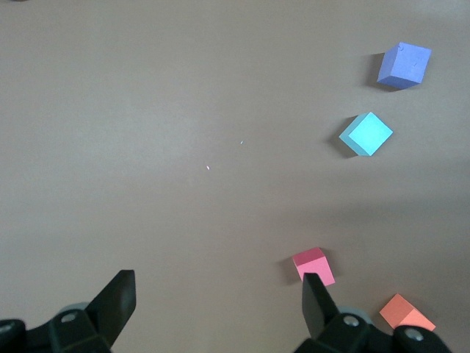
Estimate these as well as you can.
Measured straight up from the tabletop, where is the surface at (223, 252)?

0.0 cm.

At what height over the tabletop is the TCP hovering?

45.1 cm.

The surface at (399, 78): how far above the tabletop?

5.5 cm.

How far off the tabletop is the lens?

60.8 cm.

